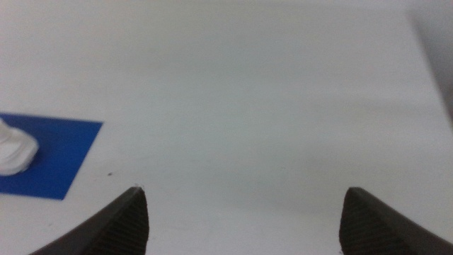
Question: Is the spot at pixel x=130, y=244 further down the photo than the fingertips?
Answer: Yes.

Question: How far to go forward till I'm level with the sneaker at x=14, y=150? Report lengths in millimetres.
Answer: Around 190 mm to go.

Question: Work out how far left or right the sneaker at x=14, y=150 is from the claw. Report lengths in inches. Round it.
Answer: Estimate: 9 in left.

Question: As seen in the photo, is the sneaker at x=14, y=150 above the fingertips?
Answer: Yes.

